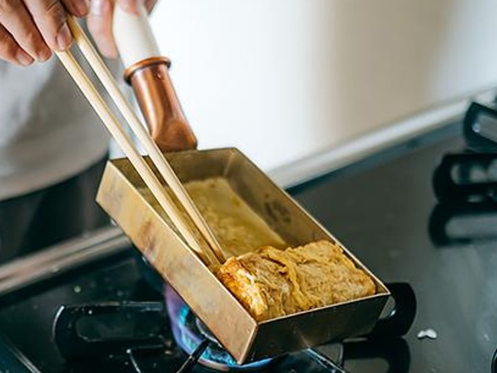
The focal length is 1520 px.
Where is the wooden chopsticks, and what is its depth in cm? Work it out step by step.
Location: (143, 140)
Edge pixels: (68, 19), (219, 262)
Size in pixels = sqrt((219 - 68)**2 + (262 - 19)**2) = 286 px
Real size ~ 18.8 cm
Distance = focal length * real size / size in pixels = 1520 * 18.8 / 286 = 99.9 cm
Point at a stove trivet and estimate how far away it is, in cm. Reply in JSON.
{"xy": [215, 368], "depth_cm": 104.8}
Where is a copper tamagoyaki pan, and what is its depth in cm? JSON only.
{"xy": [243, 184], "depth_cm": 108.6}
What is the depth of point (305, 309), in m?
0.946
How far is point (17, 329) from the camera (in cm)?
110.9
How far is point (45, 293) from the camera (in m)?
1.153
